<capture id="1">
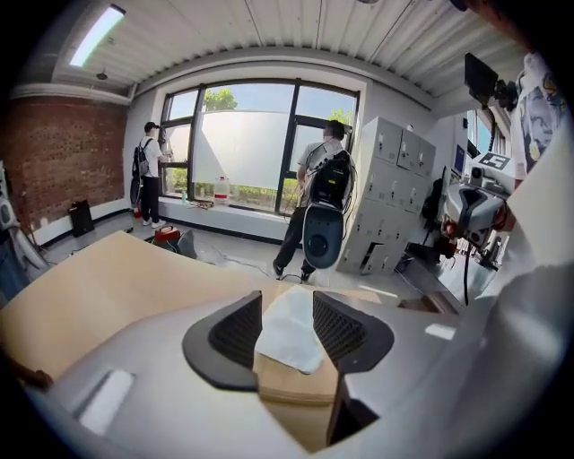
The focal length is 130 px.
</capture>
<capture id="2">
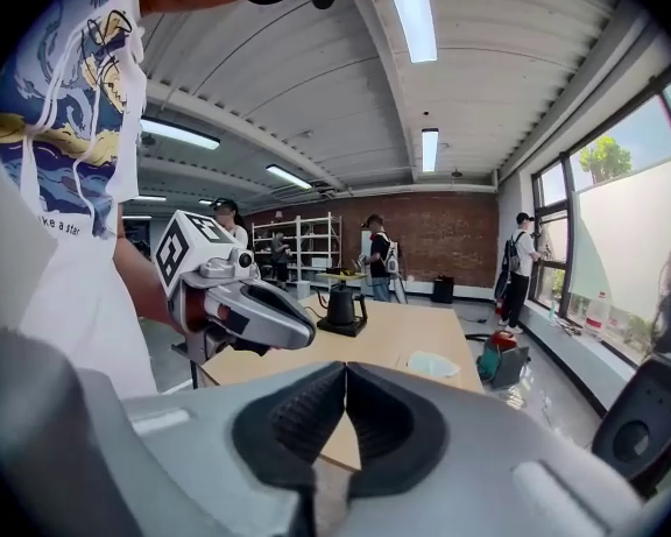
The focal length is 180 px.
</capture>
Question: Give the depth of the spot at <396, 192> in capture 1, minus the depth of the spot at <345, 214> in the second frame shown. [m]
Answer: -3.36 meters

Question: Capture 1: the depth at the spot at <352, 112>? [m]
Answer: about 1.56 meters

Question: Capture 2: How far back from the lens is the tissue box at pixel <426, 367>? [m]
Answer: about 0.36 meters

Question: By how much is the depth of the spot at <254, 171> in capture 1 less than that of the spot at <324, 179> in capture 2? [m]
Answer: 1.78 meters

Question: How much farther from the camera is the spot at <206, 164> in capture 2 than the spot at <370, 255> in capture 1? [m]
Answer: 1.48 meters

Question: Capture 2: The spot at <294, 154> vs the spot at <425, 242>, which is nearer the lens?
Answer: the spot at <294, 154>

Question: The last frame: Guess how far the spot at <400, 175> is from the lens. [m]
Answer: about 3.66 meters

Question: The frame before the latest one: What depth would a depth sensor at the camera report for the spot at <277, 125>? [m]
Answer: about 1.76 meters

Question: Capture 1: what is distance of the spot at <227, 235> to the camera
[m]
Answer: about 2.06 meters

